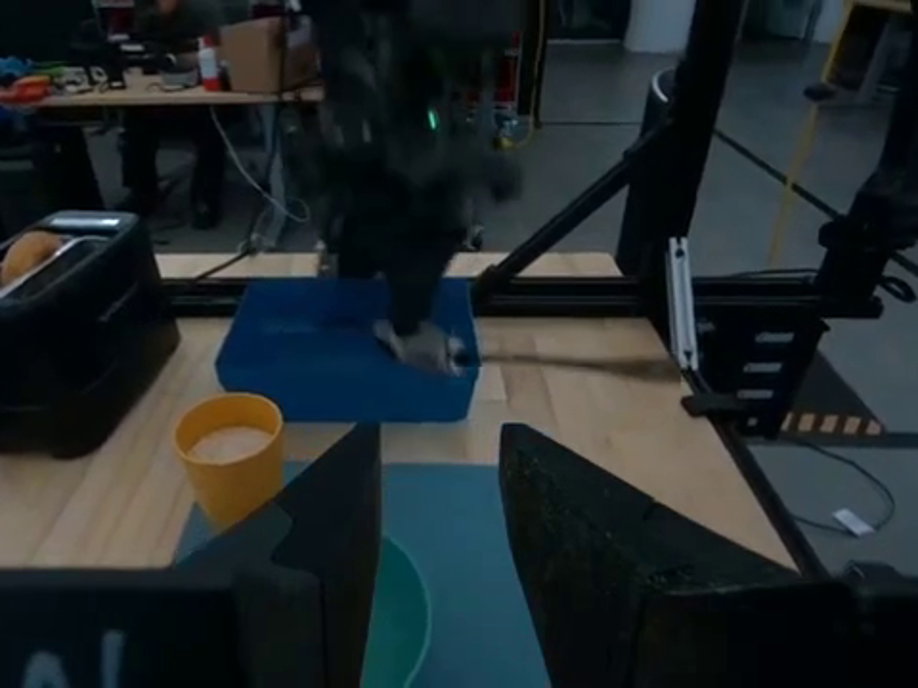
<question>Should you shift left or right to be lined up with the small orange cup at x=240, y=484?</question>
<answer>left</answer>
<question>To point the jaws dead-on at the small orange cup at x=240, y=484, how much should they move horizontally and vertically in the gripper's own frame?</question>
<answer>left by 4.8 inches, down by 7.4 inches</answer>
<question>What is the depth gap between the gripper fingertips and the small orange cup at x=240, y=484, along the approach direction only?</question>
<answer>11.4 inches</answer>
